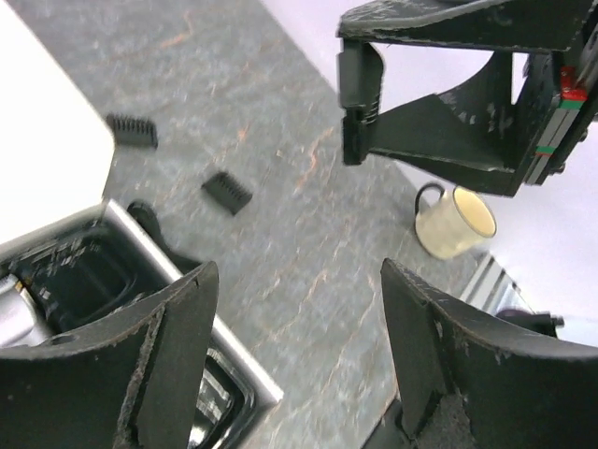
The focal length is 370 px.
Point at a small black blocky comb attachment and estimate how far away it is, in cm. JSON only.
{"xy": [222, 187], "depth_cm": 41.8}
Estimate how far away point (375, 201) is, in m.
0.572
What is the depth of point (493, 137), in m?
0.168
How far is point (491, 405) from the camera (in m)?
0.064
